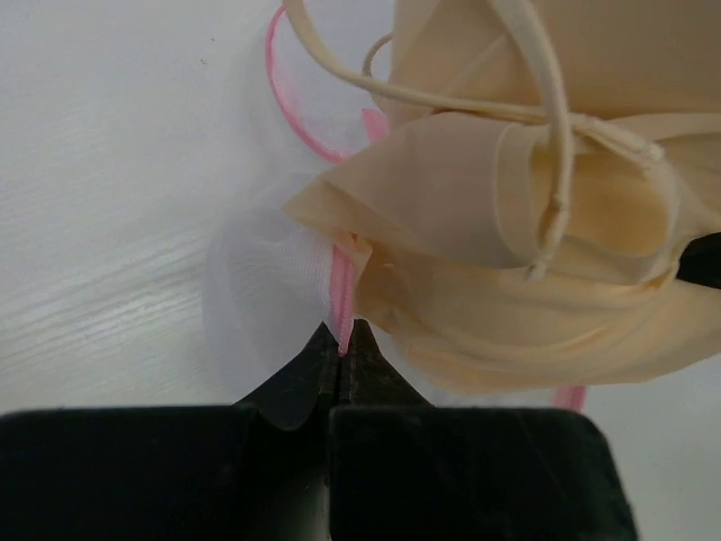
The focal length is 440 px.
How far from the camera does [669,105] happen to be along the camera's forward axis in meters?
0.096

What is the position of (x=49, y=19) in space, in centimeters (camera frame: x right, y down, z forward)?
(-16.3, -13.3, 22.6)

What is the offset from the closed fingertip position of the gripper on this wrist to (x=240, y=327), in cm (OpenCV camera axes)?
(-6.4, 1.2, 9.9)

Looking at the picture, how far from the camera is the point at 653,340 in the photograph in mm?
137

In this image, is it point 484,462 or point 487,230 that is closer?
point 484,462

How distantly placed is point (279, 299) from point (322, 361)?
0.151m

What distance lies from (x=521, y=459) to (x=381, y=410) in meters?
0.011

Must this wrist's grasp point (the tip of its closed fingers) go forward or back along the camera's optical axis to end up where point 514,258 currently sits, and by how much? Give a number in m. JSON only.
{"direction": "back", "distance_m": 0.056}

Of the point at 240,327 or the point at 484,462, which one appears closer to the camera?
the point at 484,462

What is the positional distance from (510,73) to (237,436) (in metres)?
0.089

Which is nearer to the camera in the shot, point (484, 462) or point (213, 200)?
point (484, 462)

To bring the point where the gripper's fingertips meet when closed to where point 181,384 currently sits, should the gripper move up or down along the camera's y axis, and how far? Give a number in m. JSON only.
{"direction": "down", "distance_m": 0.044}

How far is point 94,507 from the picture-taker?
0.029 meters

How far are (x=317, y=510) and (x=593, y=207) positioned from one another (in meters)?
0.089

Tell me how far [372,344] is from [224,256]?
0.161m

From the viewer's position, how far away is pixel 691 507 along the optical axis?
35.5 centimetres

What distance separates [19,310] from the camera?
0.731ft

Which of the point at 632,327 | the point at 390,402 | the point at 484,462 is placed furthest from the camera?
the point at 632,327

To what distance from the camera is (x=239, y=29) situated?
0.254 meters

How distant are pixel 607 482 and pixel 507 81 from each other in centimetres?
8.5

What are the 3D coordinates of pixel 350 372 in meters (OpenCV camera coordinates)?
(-0.003, 0.021, 0.095)

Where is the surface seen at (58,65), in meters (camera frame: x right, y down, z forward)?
(-0.159, -0.110, 0.227)

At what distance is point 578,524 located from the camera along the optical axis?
0.094ft

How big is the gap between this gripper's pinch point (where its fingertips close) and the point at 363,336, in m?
0.029

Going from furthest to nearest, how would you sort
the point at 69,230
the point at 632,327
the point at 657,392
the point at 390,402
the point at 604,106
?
1. the point at 657,392
2. the point at 69,230
3. the point at 632,327
4. the point at 604,106
5. the point at 390,402

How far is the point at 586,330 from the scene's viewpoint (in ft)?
0.418

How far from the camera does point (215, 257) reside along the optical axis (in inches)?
9.85
